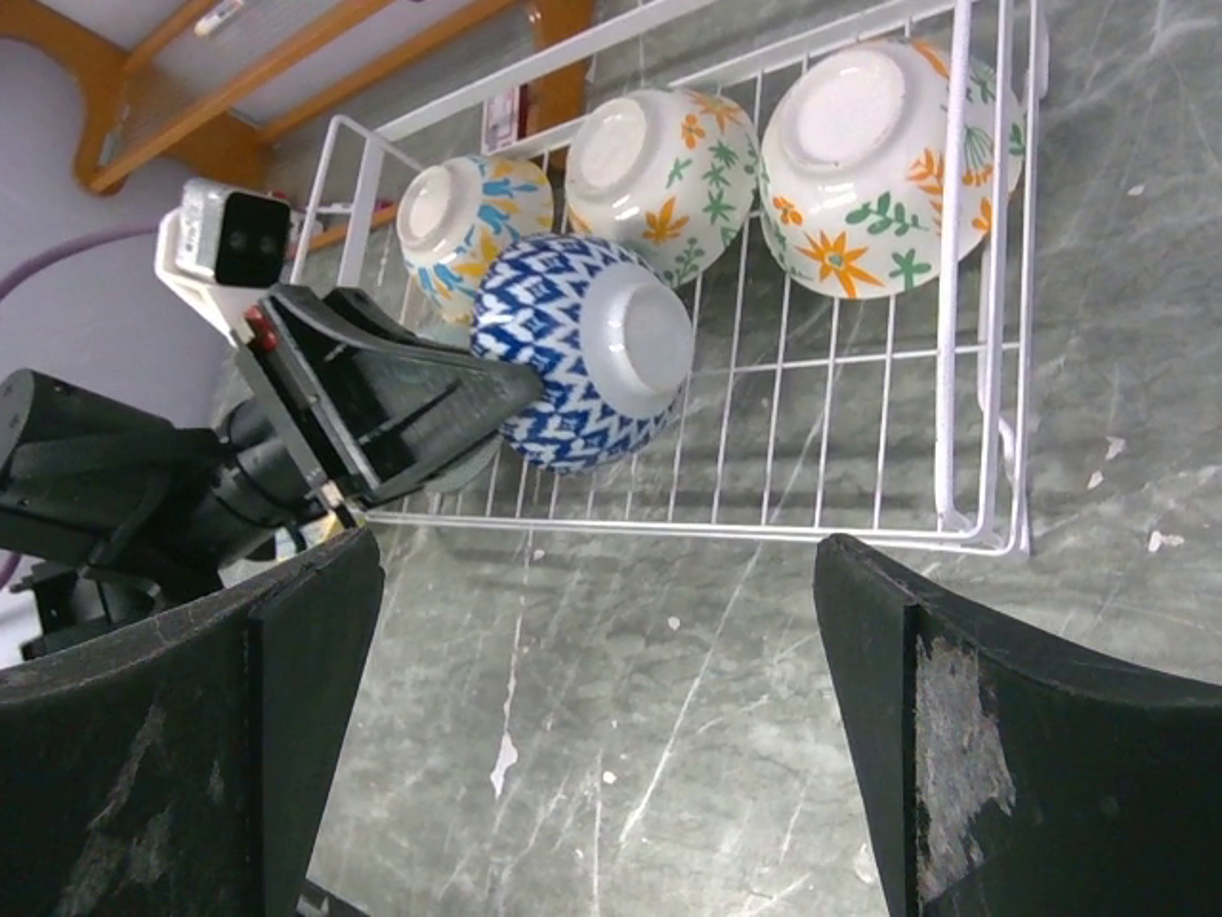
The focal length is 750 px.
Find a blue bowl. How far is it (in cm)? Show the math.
Position in the image: (573, 354)
Edges: (543, 235), (625, 453)
Apparent span = sqrt((625 - 543)^2 + (453 - 235)^2) = 233 px
Actual span: about 9.9 cm
Distance from the camera = focal length * actual span / apparent span = 750 * 9.9 / 233 = 31.9 cm
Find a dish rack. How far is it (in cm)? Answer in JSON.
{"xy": [841, 430], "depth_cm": 38.3}
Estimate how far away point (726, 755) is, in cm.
38.1
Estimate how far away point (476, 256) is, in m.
0.459
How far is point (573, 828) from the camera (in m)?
0.425
